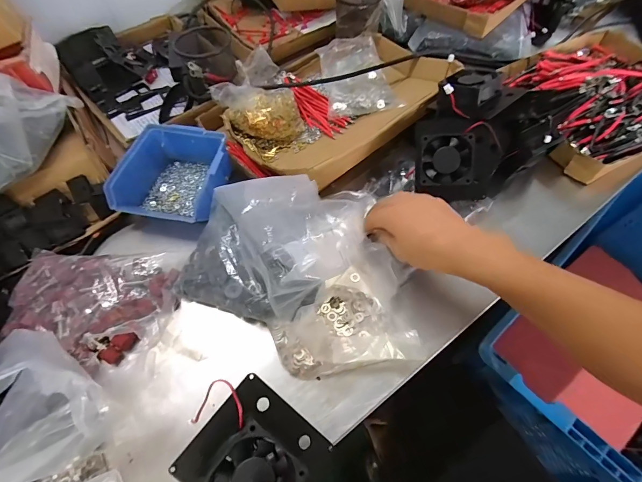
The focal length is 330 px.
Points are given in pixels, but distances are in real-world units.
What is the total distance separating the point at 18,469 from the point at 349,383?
0.282 metres

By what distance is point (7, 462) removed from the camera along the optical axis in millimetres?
245

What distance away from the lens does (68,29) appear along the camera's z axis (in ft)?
1.958

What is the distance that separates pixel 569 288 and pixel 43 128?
622 mm

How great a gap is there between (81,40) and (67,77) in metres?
0.072

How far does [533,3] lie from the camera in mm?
666

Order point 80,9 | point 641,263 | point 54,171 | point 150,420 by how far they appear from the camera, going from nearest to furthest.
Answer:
point 150,420
point 54,171
point 80,9
point 641,263

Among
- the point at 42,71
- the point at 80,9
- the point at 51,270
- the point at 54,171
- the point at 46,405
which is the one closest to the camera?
the point at 46,405

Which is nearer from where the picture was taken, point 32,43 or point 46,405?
point 46,405

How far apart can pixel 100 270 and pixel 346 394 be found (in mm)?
307

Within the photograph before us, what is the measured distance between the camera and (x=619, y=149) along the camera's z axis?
45.1cm

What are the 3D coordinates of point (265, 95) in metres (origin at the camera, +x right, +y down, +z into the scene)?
(-0.082, -0.218, 0.492)

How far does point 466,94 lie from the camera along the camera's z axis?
0.404 metres

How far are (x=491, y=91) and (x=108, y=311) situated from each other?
1.737 ft

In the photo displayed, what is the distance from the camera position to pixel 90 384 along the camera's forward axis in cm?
26.2

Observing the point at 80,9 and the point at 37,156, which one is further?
the point at 80,9

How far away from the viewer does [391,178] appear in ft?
1.530

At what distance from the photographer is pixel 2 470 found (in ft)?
0.799

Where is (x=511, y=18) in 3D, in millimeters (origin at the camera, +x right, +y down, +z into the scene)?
(368, -431, 636)

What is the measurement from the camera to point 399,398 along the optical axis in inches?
23.37

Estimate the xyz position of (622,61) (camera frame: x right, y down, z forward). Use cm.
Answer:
(55.2, -32.9, 60.2)

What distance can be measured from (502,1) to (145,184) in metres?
0.711

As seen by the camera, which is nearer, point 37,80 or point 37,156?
point 37,156
